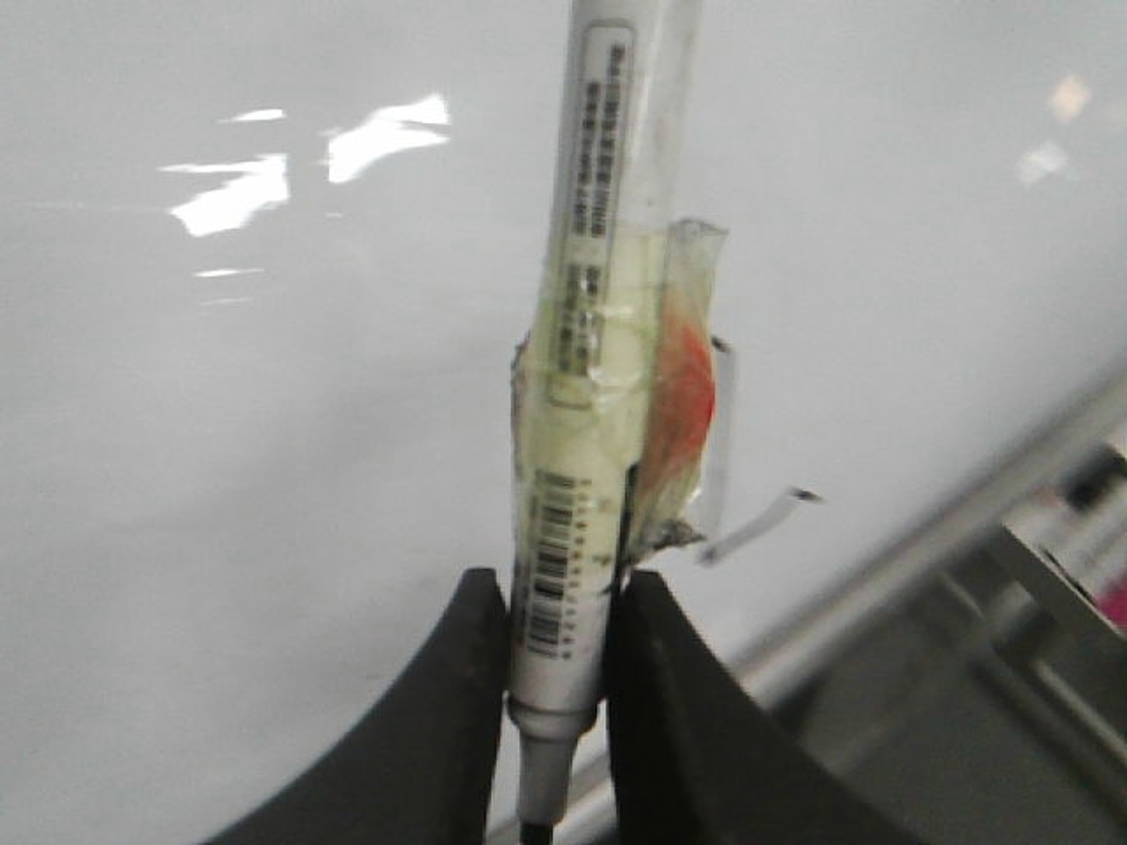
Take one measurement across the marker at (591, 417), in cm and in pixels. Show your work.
True size ≈ 1.6 cm
Endpoints: (519, 408), (645, 424)
Apparent size = √((645 − 519)² + (424 − 408)²) = 127 px
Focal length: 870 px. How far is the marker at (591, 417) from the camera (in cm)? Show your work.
Distance from the camera = focal length × true size ÷ apparent size = 870 × 1.6 ÷ 127 = 11.0 cm
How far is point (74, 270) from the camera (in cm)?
17.2
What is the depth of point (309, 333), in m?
0.193
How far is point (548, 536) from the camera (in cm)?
10.9
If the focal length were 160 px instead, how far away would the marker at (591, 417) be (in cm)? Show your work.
Distance from the camera = focal length × true size ÷ apparent size = 160 × 1.6 ÷ 127 = 2.0 cm
